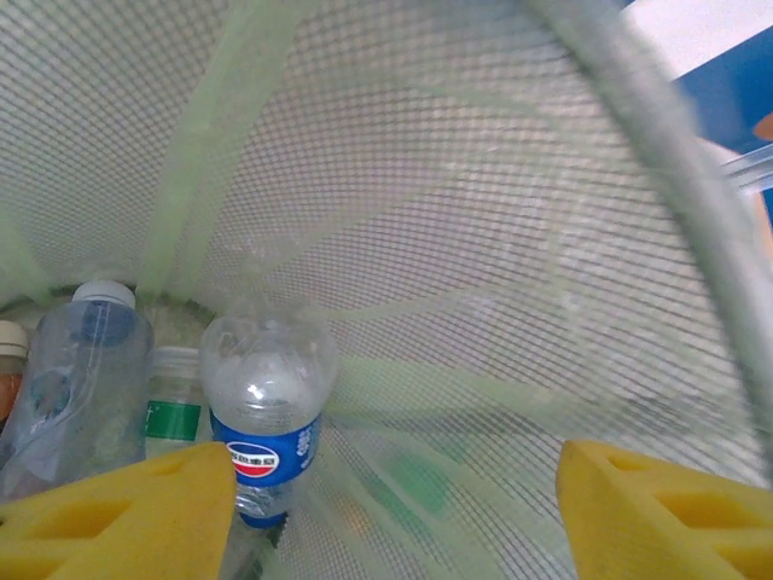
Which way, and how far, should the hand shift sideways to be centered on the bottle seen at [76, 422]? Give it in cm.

left by 14.6

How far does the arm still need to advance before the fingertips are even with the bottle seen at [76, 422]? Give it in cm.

9.9

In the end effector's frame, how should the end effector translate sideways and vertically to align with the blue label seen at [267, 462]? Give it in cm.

left by 6.0 and down by 10.1

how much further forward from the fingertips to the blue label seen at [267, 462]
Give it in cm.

9.9

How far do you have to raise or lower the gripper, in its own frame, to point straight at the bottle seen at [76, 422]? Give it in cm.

down by 7.8

